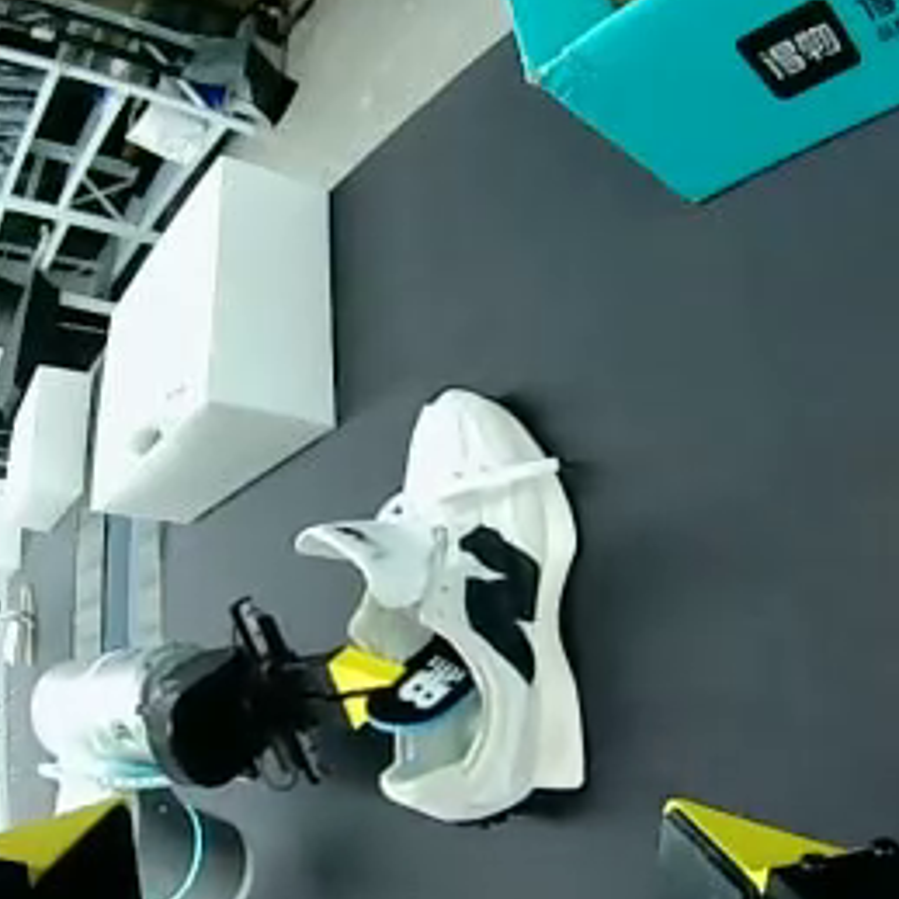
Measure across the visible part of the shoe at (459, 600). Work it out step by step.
True span: about 23.6 cm
Endpoints: (410, 460), (529, 794)
Span in pixels = sqrt((529 - 410)^2 + (794 - 460)^2) = 355 px
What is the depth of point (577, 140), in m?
0.485
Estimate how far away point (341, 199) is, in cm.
75.5
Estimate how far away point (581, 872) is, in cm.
42.6
